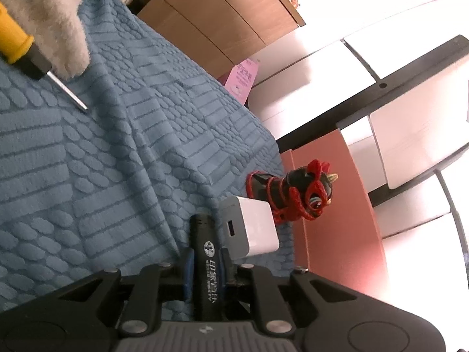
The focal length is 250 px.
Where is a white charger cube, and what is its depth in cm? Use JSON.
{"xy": [250, 229], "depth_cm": 19.7}
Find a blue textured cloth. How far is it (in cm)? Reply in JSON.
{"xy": [44, 188], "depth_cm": 11.3}
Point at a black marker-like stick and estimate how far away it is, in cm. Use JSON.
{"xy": [206, 257], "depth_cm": 15.7}
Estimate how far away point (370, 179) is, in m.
0.561
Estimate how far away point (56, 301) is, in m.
0.062
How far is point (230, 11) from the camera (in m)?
0.637
